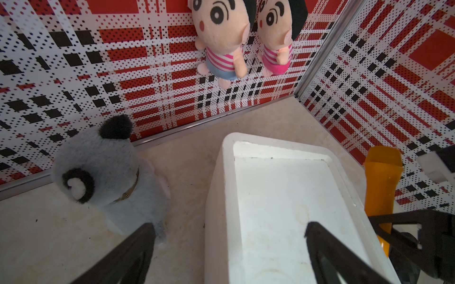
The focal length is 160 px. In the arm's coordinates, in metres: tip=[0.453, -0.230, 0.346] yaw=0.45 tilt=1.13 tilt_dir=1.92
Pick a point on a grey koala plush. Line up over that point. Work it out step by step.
Grey koala plush: at (102, 175)
Going straight down, the gripper lands at: (201, 259)
Offset right in the picture ≈ -0.156 m
Offset up in the picture ≈ 0.083 m
Picture right, in the arm's axes = (cos(yaw), sin(yaw)) = (cos(0.45), sin(0.45)) = (0.900, 0.435)
Picture up, in the arm's axes = (-sin(yaw), cos(yaw)) = (-0.435, 0.900)
Move = offset right × picture right + offset up × picture up = -0.156 × (0.900, 0.435) + 0.083 × (-0.435, 0.900) = (-0.177, 0.007) m
Target = tip + move = (0.453, -0.230) + (-0.177, 0.007) = (0.276, -0.223) m
Distance to move = √((-0.177)² + 0.007²) = 0.177 m
Lined up before moving (within 0.02 m)? 0.177 ≥ 0.02, so no
